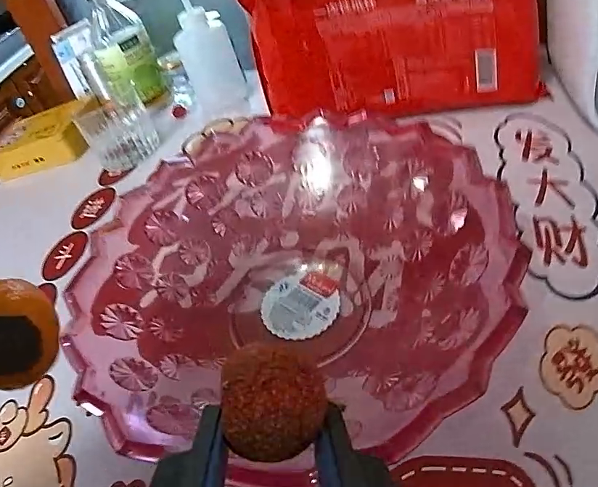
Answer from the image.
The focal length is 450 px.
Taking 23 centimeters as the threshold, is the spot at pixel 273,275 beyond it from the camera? yes
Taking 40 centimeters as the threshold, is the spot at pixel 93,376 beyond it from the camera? no
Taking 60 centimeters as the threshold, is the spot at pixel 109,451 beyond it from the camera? no
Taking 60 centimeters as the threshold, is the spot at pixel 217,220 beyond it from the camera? no
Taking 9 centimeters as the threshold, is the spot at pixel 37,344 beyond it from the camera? yes
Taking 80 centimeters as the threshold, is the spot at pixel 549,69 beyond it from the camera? no
